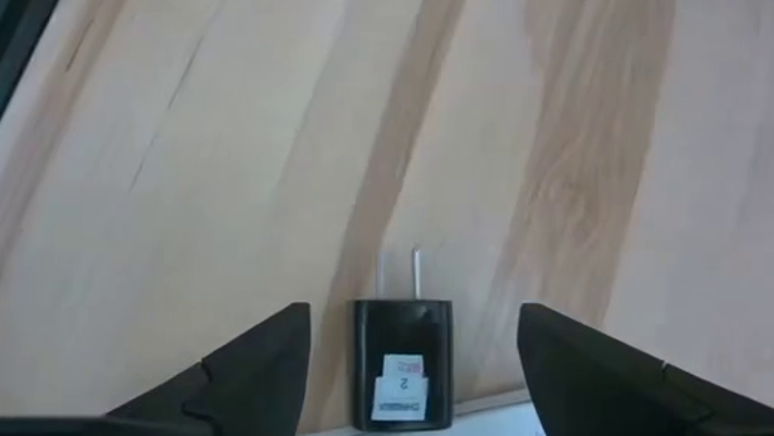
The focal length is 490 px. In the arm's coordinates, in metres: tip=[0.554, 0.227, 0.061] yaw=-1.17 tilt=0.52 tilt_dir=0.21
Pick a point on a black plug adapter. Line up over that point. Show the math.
Black plug adapter: at (403, 362)
Spot straight below the gripper: (394, 317)
Error right in the image ≈ 0.003 m
Error up in the image ≈ -0.013 m
Image right, in the arm's axes = (cos(yaw), sin(yaw)) = (cos(-1.17), sin(-1.17)) = (0.390, -0.921)
Image up, in the arm's axes = (-sin(yaw), cos(yaw)) = (0.921, 0.390)
Move = error right · image right + error up · image up = 0.003 · (0.390, -0.921) + (-0.013) · (0.921, 0.390) = (-0.011, -0.008) m
Target = tip + move = (0.554, 0.227) + (-0.011, -0.008) = (0.543, 0.219) m
Distance to move = √((-0.011)² + (-0.008)²) = 0.014 m
Lined up to begin with (within 0.02 m)? 0.014 < 0.02, so yes
